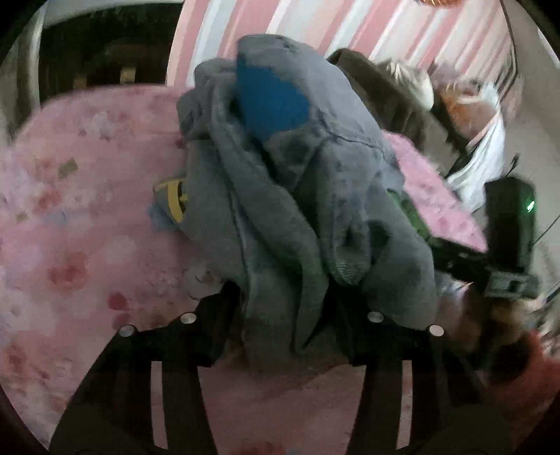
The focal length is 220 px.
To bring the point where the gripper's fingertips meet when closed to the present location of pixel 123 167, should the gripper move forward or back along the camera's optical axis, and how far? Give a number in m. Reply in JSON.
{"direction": "forward", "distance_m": 0.025}

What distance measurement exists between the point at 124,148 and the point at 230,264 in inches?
7.04

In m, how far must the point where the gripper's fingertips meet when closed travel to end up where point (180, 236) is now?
0.075

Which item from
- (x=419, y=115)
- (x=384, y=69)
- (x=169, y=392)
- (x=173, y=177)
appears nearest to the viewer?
(x=169, y=392)

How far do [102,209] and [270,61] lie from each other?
0.154 metres

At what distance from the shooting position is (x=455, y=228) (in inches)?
14.38

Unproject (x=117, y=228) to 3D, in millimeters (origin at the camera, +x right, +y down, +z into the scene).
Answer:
(-115, 1, 123)

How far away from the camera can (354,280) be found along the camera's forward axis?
9.9cm

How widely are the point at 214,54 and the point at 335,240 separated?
836 millimetres

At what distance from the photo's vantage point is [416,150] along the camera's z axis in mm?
610

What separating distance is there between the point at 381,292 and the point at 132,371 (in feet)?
0.378

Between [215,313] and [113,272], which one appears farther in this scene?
[113,272]

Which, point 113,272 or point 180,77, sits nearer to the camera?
point 113,272

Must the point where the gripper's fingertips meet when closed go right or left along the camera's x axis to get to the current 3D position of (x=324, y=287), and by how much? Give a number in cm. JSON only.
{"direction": "right", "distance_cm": 2.1}

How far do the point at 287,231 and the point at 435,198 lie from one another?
468 millimetres

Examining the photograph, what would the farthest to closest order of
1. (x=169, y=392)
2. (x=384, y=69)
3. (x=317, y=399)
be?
(x=384, y=69) → (x=317, y=399) → (x=169, y=392)

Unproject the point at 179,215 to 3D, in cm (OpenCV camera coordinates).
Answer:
(-6.3, -0.7, 12.7)

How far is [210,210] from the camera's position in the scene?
0.103m

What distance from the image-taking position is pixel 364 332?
0.070m

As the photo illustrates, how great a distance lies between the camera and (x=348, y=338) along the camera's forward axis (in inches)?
2.77

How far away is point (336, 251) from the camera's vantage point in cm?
9.6

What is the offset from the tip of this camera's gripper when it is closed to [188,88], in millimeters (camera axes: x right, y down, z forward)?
(-161, -279, 170)

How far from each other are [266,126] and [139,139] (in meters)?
0.174

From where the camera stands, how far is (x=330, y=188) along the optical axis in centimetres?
9.3

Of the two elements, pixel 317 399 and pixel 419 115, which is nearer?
pixel 317 399

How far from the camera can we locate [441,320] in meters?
0.179

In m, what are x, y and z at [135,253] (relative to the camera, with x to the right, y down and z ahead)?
(-0.095, 0.018, 0.119)
